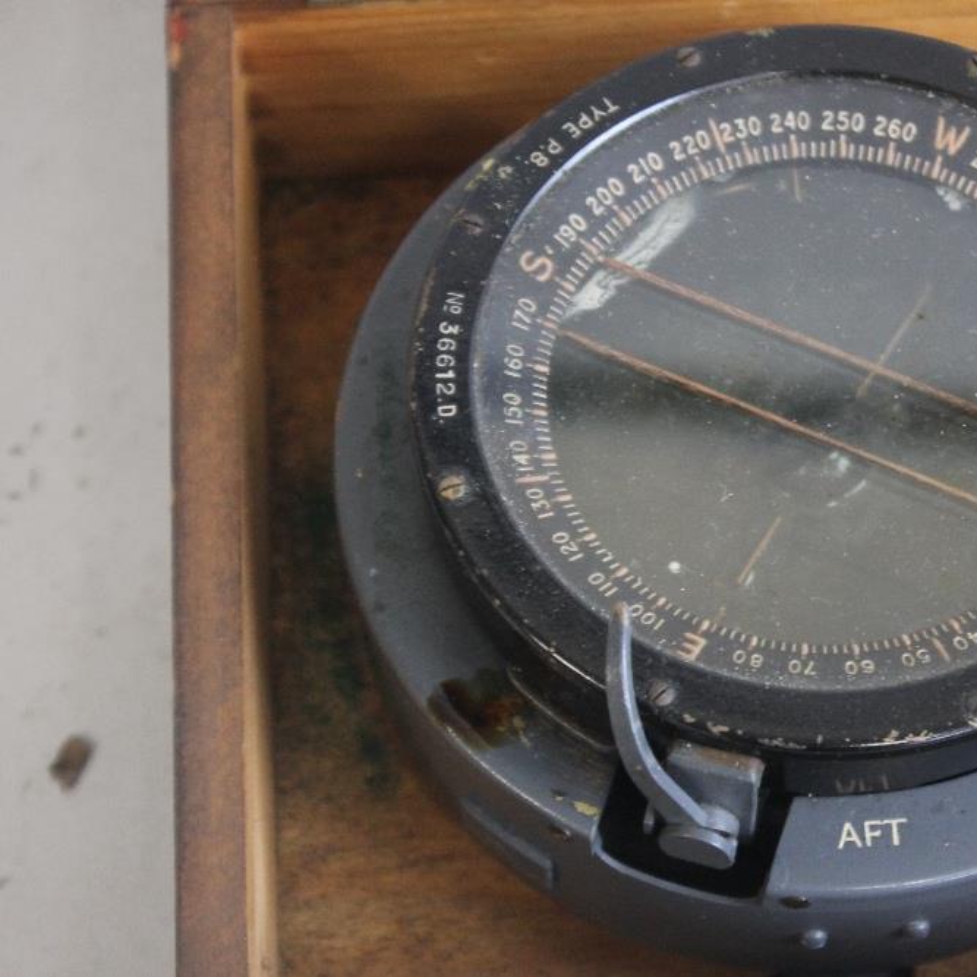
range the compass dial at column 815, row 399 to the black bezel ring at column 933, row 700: 6.0 cm.
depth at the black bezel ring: 52.3 cm.
